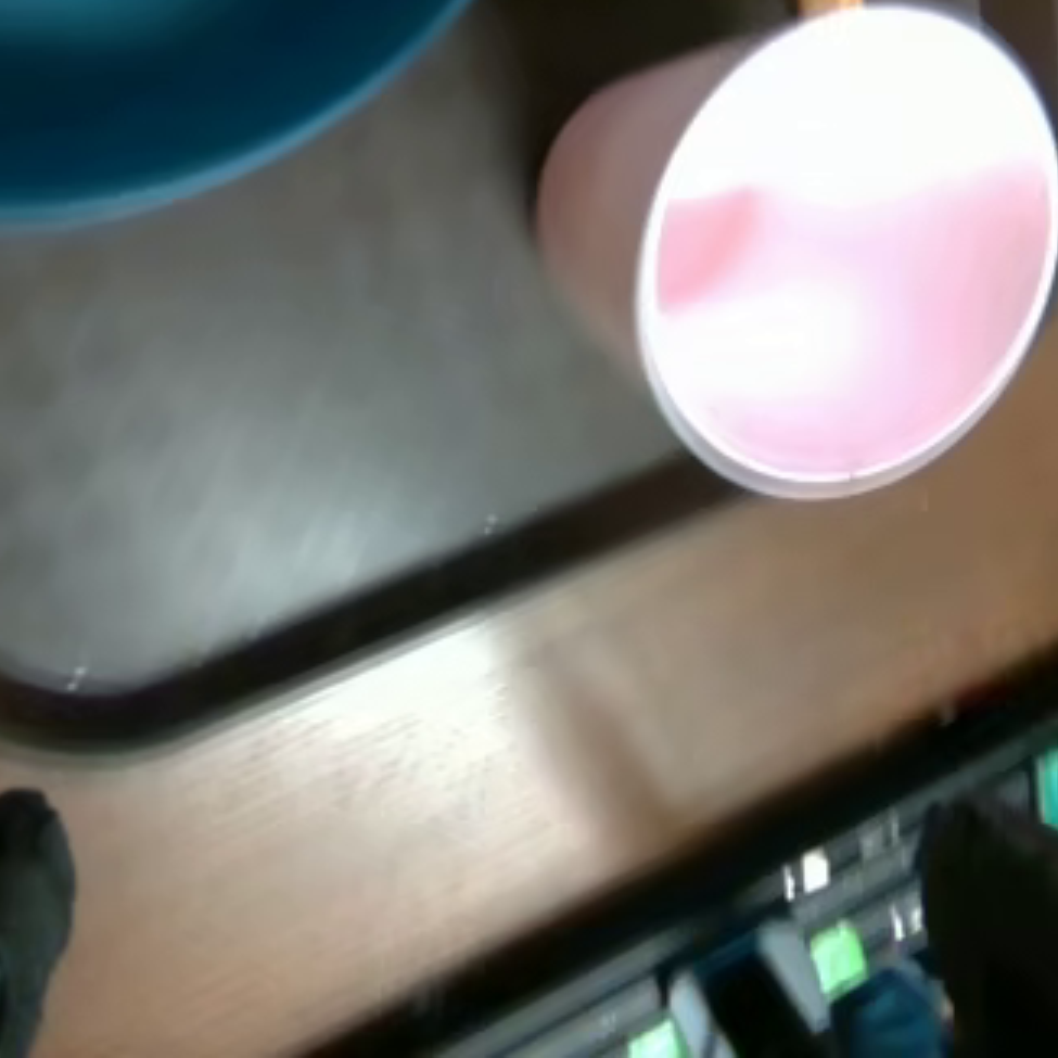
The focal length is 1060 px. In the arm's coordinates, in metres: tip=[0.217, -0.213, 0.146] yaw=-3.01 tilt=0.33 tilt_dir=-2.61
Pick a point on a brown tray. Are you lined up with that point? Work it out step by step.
Brown tray: pixel (177, 444)
Where the gripper would land: (279, 406)
Gap right in the picture ≈ -0.023 m
Gap up in the picture ≈ -0.007 m
Picture right, in the arm's axes = (cos(yaw), sin(yaw)) = (cos(-3.01), sin(-3.01)) = (-0.991, -0.131)
Picture up, in the arm's axes = (-sin(yaw), cos(yaw)) = (0.131, -0.991)
Move = gap right · picture right + gap up · picture up = -0.023 · (-0.991, -0.131) + (-0.007) · (0.131, -0.991) = (0.022, 0.010) m
Target = tip + move = (0.217, -0.213) + (0.022, 0.010) = (0.239, -0.203) m
Distance to move = √(0.022² + 0.010²) = 0.024 m
Lined up (within 0.02 m)? 0.024 ≥ 0.02, so no
